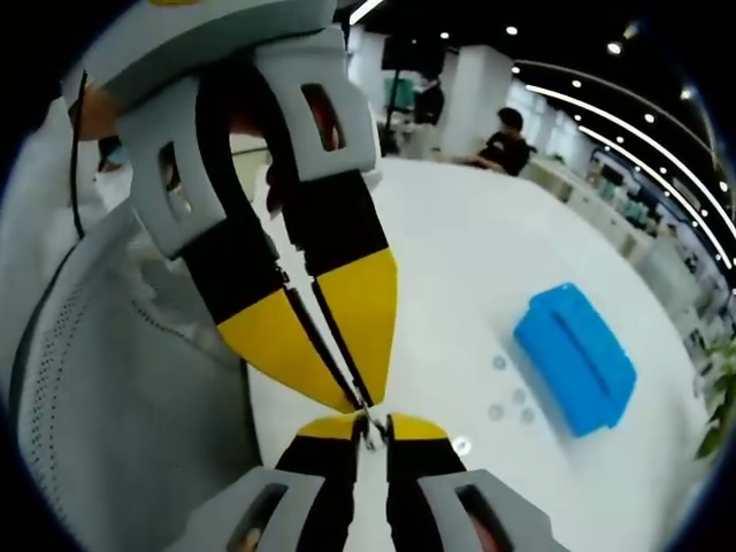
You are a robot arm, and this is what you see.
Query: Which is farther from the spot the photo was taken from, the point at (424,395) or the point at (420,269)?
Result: The point at (420,269)
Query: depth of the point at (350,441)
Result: 7.4cm
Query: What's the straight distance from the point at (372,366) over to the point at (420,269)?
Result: 25.6cm
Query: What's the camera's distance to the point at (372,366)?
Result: 6.9cm
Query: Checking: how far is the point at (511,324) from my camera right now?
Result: 26.1cm
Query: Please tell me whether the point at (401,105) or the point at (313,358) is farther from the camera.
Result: The point at (401,105)
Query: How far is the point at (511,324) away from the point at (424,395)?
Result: 15.0cm
